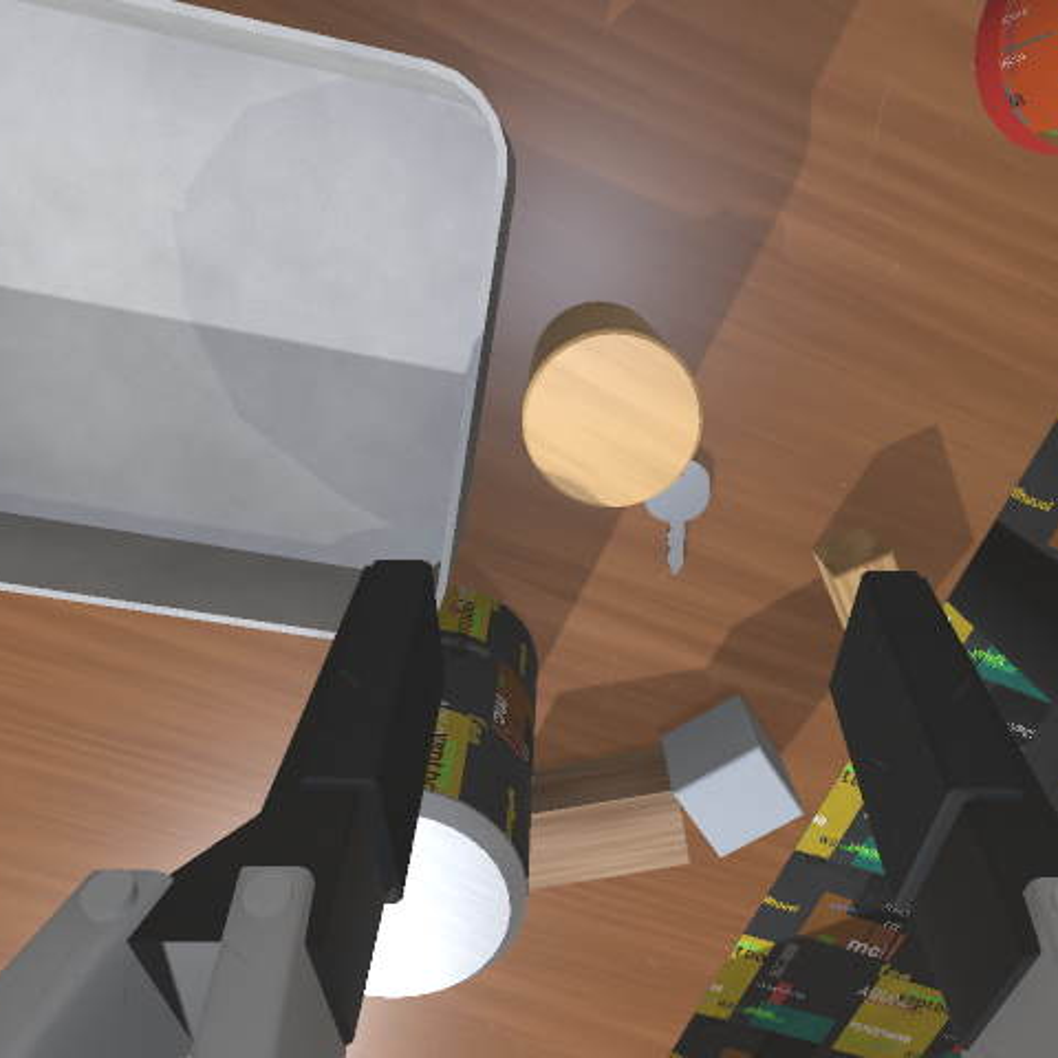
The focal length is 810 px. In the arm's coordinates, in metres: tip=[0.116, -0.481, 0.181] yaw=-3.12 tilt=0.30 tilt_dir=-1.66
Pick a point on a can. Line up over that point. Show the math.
Can: at (468, 807)
Spot straight below the gripper: (610, 474)
Error right in the image ≈ -0.034 m
Error up in the image ≈ -0.071 m
Image right, in the arm's axes = (cos(yaw), sin(yaw)) = (cos(-3.12), sin(-3.12)) = (-1.000, -0.022)
Image up, in the arm's axes = (-sin(yaw), cos(yaw)) = (0.022, -1.000)
Move = error right × image right + error up × image up = -0.034 × (-1.000, -0.022) + (-0.071) × (0.022, -1.000) = (0.032, 0.072) m
New position = tip + move = (0.116, -0.481) + (0.032, 0.072) = (0.148, -0.409) m
Distance to move = √(0.032² + 0.072²) = 0.079 m
Lined up to begin with (within 0.02 m)? 0.079 ≥ 0.02, so no
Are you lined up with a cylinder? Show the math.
Cylinder: at (609, 406)
Spot straight below the gripper: (610, 474)
Error right in the image ≈ -0.001 m
Error up in the image ≈ 0.018 m
Image right, in the arm's axes = (cos(yaw), sin(yaw)) = (cos(-3.12), sin(-3.12)) = (-1.000, -0.022)
Image up, in the arm's axes = (-sin(yaw), cos(yaw)) = (0.022, -1.000)
Move = error right × image right + error up × image up = -0.001 × (-1.000, -0.022) + 0.018 × (0.022, -1.000) = (0.001, -0.018) m
New position = tip + move = (0.116, -0.481) + (0.001, -0.018) = (0.117, -0.499) m
Distance to move = √(0.001² + (-0.018)²) = 0.018 m
Lined up (within 0.02 m)? 0.018 < 0.02, so yes
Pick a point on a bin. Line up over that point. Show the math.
Bin: at (186, 307)
Spot straight below the gripper: (610, 474)
Error right in the image ≈ -0.132 m
Error up in the image ≈ 0.031 m
Image right, in the arm's axes = (cos(yaw), sin(yaw)) = (cos(-3.12), sin(-3.12)) = (-1.000, -0.022)
Image up, in the arm's axes = (-sin(yaw), cos(yaw)) = (0.022, -1.000)
Move = error right × image right + error up × image up = -0.132 × (-1.000, -0.022) + 0.031 × (0.022, -1.000) = (0.133, -0.028) m
New position = tip + move = (0.116, -0.481) + (0.133, -0.028) = (0.249, -0.509) m
Distance to move = √(0.133² + (-0.028)²) = 0.136 m
Lined up to begin with (within 0.02 m)? 0.136 ≥ 0.02, so no
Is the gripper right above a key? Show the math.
Key: at (682, 508)
Spot straight below the gripper: (610, 474)
Error right in the image ≈ 0.032 m
Error up in the image ≈ -0.034 m
Image right, in the arm's axes = (cos(yaw), sin(yaw)) = (cos(-3.12), sin(-3.12)) = (-1.000, -0.022)
Image up, in the arm's axes = (-sin(yaw), cos(yaw)) = (0.022, -1.000)
Move = error right × image right + error up × image up = 0.032 × (-1.000, -0.022) + (-0.034) × (0.022, -1.000) = (-0.033, 0.033) m
New position = tip + move = (0.116, -0.481) + (-0.033, 0.033) = (0.083, -0.448) m
Distance to move = √((-0.033)² + 0.033²) = 0.047 m
Lined up (within 0.02 m)? 0.047 ≥ 0.02, so no
